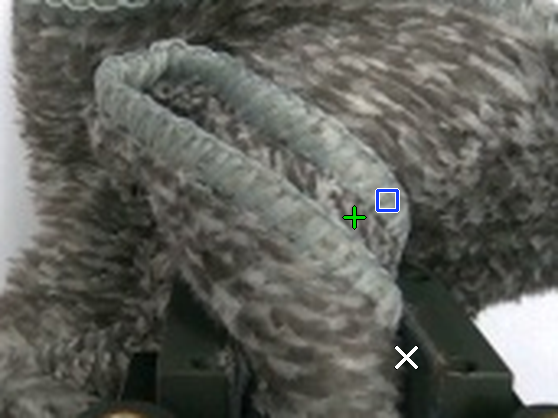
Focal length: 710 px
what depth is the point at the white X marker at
I'd estimate 83 millimetres.

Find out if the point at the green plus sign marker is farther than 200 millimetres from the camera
No

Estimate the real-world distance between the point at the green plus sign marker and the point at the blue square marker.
~5 millimetres

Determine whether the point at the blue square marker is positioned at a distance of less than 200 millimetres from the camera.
Yes

